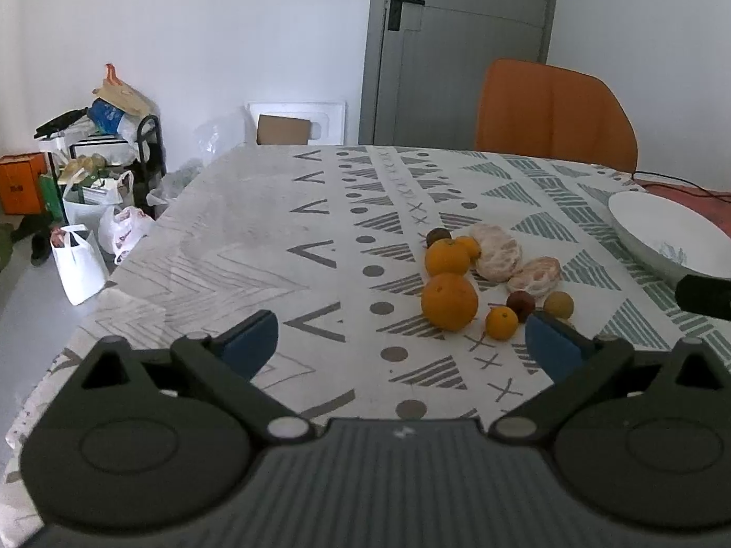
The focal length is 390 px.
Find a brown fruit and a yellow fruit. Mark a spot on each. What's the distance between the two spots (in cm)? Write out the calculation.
Brown fruit: pixel (521, 303), depth ≈ 28.7 cm
Yellow fruit: pixel (448, 298), depth ≈ 26.7 cm
Offset in the image plane ≈ 6.0 cm
Depth offset = 28.7 - 26.7 = 2.0 cm
Distance = √(offset in the image plane² + depth offset²) = √(6.0² + 2.0²) = 6.3 cm
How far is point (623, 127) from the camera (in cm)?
88.6
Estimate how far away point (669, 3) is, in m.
0.913
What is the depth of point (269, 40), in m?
1.534
